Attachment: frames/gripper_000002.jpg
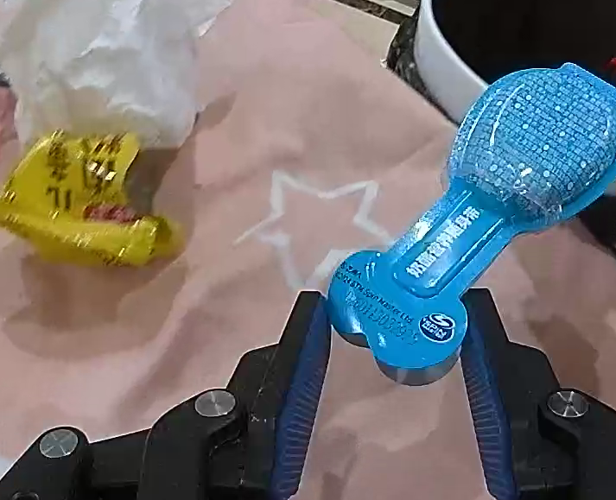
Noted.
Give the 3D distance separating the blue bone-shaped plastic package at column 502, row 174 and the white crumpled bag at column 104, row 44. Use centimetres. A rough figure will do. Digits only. 14
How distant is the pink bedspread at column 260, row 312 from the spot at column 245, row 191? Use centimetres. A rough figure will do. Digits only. 5
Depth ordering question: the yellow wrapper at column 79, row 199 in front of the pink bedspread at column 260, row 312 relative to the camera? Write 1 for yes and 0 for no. 1
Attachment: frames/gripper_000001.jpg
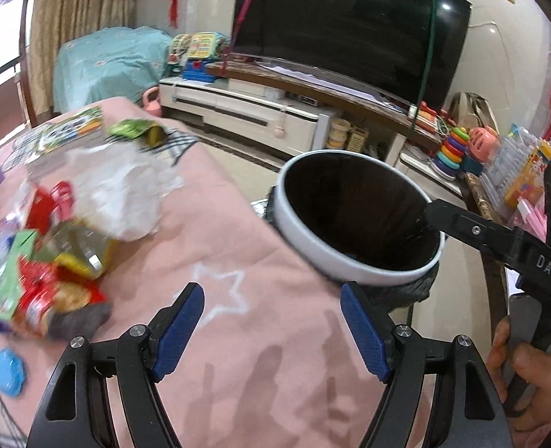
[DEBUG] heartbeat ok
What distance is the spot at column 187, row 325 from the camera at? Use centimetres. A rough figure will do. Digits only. 9
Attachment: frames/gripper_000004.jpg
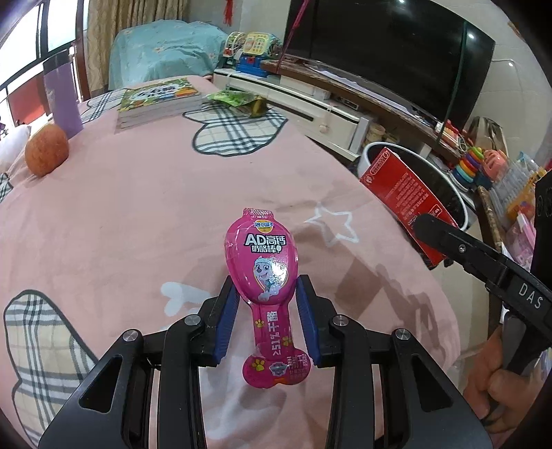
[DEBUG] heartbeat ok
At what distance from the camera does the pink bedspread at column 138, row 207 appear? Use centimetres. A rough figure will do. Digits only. 19
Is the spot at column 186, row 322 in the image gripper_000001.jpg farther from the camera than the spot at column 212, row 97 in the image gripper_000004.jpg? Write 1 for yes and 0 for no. 0
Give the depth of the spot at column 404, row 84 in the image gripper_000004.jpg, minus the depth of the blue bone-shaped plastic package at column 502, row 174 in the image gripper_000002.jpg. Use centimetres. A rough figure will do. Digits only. 65
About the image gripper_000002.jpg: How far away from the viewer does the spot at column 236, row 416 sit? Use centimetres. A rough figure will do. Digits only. 8
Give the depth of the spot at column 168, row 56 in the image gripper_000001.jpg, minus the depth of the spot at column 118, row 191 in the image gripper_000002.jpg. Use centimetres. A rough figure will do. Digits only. 103
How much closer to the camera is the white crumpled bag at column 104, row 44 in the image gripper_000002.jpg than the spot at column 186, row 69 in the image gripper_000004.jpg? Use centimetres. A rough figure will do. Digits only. 101
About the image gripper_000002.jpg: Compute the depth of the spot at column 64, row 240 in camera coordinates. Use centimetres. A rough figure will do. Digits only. 15
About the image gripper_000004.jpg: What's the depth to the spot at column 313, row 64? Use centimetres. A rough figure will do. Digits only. 108
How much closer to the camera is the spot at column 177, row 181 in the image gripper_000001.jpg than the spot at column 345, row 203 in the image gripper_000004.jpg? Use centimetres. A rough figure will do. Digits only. 3
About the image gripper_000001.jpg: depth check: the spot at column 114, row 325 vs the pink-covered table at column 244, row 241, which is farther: pink-covered table at column 244, row 241
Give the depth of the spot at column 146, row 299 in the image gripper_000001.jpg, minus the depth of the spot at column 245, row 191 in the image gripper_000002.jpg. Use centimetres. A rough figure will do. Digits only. -5
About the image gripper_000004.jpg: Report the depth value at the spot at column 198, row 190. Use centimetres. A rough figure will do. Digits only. 21
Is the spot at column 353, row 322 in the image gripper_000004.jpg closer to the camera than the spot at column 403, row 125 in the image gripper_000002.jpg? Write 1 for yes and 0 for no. 1
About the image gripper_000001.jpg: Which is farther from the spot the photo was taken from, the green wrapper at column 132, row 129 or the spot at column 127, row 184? green wrapper at column 132, row 129
